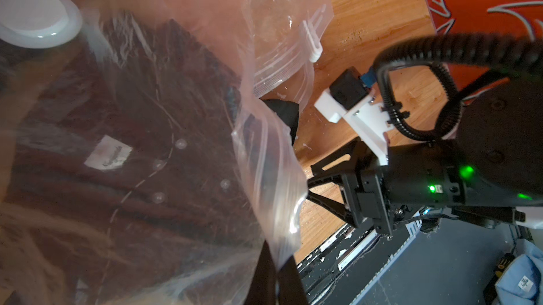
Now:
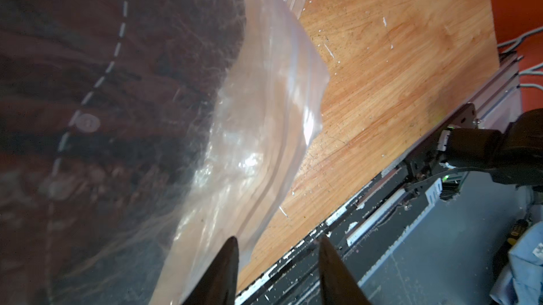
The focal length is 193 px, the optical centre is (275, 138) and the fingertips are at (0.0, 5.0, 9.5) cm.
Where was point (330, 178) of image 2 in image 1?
[321, 212]
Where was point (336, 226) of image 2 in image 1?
[328, 252]
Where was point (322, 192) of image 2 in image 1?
[316, 223]
